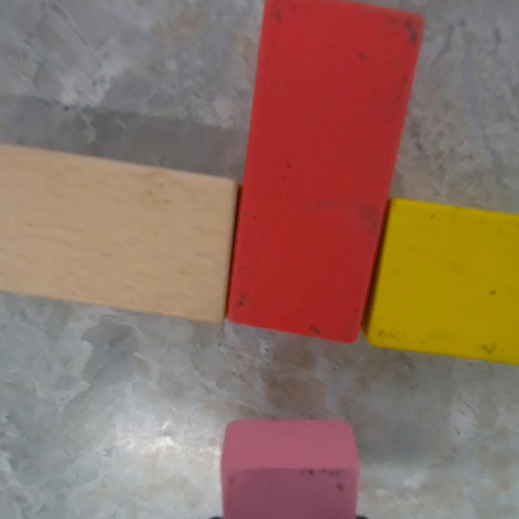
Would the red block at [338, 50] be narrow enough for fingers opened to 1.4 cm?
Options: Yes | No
No
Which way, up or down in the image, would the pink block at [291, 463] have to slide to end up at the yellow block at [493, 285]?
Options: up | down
up
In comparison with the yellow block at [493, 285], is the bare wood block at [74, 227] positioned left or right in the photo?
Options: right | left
left
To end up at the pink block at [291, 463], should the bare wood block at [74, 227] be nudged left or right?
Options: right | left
right
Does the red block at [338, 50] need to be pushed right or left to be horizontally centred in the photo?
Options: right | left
left
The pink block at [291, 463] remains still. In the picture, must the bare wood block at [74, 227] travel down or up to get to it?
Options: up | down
down
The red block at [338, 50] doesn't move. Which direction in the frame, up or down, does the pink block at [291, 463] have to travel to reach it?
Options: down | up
up
